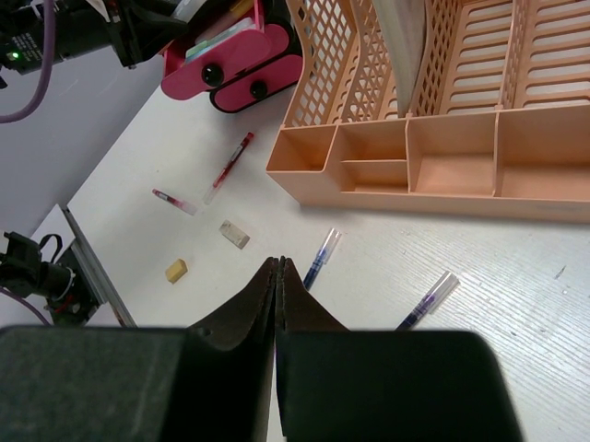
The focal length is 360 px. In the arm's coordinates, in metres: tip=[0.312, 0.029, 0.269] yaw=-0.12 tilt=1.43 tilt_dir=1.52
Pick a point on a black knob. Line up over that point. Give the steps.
Black knob: at (212, 74)
Going straight down, the gripper lands at: (417, 362)
Offset right in the image ≈ -0.181 m
Offset up in the image ≈ 0.361 m
Image right, in the arm's axes = (cos(yaw), sin(yaw)) = (cos(-0.12), sin(-0.12)) = (0.993, -0.120)
Image up, in the arm's axes = (-sin(yaw), cos(yaw)) = (0.120, 0.993)
Move = offset right × image right + offset up × image up = -0.181 × (0.993, -0.120) + 0.361 × (0.120, 0.993) = (-0.136, 0.380) m
Target = tip + move = (0.312, 0.029) + (-0.136, 0.380) = (0.176, 0.409) m
Length of the move = √((-0.136)² + 0.380²) = 0.404 m
Lined up to begin with (within 0.02 m)? 0.404 ≥ 0.02, so no
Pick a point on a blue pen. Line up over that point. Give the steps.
Blue pen: at (324, 252)
Going straight down, the gripper lands at: (417, 362)
Offset right in the image ≈ -0.090 m
Offset up in the image ≈ 0.135 m
Image right, in the arm's axes = (cos(yaw), sin(yaw)) = (cos(-0.12), sin(-0.12)) = (0.993, -0.120)
Image up, in the arm's axes = (-sin(yaw), cos(yaw)) = (0.120, 0.993)
Move = offset right × image right + offset up × image up = -0.090 × (0.993, -0.120) + 0.135 × (0.120, 0.993) = (-0.073, 0.145) m
Target = tip + move = (0.312, 0.029) + (-0.073, 0.145) = (0.239, 0.174) m
Length of the move = √((-0.073)² + 0.145²) = 0.162 m
Lined up to begin with (within 0.02 m)? 0.162 ≥ 0.02, so no
